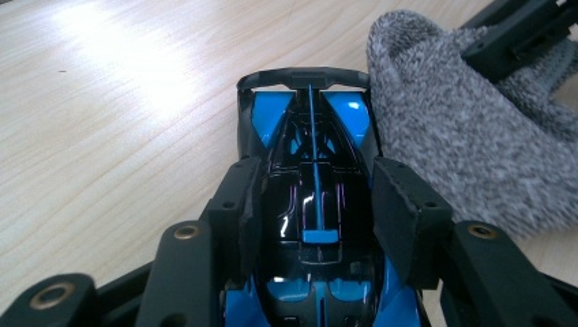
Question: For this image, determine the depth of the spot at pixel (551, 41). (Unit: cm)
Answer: Around 13.2 centimetres

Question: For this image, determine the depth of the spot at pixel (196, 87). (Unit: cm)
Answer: Around 19.0 centimetres

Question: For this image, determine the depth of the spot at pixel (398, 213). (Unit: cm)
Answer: Around 7.5 centimetres

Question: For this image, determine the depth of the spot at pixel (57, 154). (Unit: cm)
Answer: Around 15.7 centimetres

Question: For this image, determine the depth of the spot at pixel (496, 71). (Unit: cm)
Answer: Around 14.3 centimetres

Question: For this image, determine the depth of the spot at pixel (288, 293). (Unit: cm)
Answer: Around 8.2 centimetres

